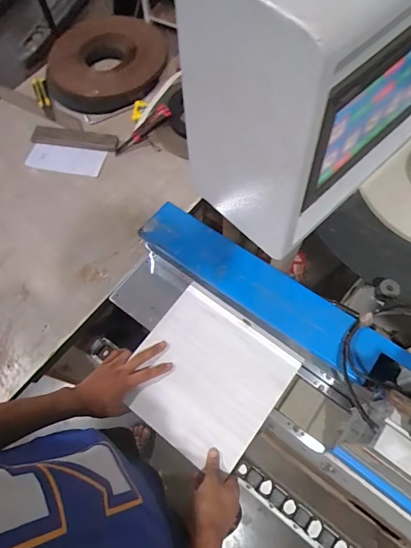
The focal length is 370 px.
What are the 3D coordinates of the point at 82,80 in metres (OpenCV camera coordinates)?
(-0.346, -0.546, 1.052)

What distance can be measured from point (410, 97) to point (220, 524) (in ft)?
2.261

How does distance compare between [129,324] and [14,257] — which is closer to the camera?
[14,257]

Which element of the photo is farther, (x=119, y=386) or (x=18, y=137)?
(x=18, y=137)

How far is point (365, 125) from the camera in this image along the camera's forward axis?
487 mm

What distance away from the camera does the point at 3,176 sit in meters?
0.989

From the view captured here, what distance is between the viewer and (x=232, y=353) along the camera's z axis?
76.0cm

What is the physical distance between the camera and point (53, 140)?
38.78 inches

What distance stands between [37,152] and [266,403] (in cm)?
85.1

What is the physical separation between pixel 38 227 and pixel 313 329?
0.698 metres

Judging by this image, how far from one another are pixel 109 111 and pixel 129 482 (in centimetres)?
92.7

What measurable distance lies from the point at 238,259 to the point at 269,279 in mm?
74

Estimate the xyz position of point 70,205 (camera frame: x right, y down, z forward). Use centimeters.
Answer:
(-34.2, -17.5, 94.7)

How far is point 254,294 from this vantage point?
736 mm

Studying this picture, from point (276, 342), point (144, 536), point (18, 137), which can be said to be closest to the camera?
point (144, 536)

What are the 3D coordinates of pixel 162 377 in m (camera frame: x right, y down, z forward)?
(-0.084, 0.204, 0.736)

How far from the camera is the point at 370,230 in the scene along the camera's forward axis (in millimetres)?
854

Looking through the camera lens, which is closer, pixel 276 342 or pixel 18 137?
pixel 276 342

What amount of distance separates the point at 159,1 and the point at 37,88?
1.514 m

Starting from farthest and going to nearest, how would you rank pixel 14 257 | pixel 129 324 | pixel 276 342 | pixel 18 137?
pixel 129 324, pixel 18 137, pixel 14 257, pixel 276 342

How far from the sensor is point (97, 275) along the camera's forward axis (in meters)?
0.868

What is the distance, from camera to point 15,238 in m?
0.922

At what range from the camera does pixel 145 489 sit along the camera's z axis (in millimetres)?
506
